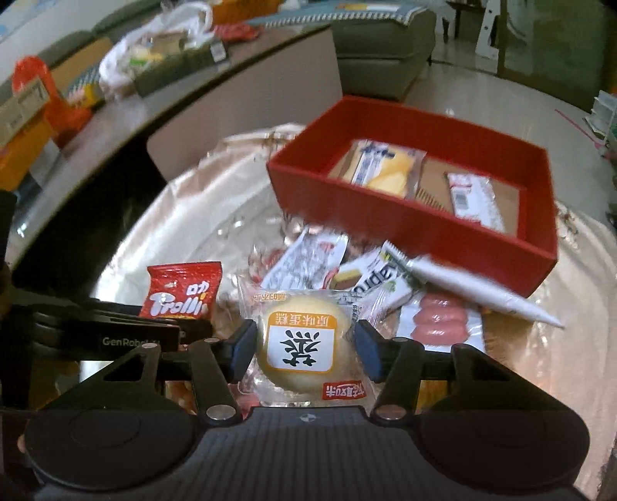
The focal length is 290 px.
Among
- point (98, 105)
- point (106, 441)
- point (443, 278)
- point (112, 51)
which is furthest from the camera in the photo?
point (98, 105)

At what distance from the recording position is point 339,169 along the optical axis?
362 millimetres

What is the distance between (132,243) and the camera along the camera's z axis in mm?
338

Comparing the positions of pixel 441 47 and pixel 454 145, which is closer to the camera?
pixel 454 145

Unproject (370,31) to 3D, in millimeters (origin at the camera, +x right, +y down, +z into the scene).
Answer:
(178, -655, 609)

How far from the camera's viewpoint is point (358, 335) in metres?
0.12

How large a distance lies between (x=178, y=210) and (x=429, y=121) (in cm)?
35.9

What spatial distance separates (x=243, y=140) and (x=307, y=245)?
242 millimetres

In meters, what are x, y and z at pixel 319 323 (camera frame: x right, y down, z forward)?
(0.005, 0.029, 0.136)

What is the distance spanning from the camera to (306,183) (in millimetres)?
269

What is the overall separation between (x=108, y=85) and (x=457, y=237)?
2.468ft

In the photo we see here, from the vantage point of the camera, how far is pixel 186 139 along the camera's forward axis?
1.260 feet

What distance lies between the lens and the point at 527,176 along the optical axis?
11.10 inches

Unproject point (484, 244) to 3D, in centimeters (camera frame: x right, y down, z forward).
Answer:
(14.2, -1.4, 20.0)

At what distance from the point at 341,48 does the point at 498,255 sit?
813 mm

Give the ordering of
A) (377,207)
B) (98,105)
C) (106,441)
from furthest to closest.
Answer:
(98,105) → (377,207) → (106,441)

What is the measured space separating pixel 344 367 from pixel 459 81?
5.207 ft

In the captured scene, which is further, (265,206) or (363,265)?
(265,206)

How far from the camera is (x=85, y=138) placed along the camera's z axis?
1.306ft

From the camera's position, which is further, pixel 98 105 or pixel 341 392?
pixel 98 105

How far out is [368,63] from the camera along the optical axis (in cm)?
70.5

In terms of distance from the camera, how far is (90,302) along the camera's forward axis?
0.18 m

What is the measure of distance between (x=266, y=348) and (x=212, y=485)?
98mm
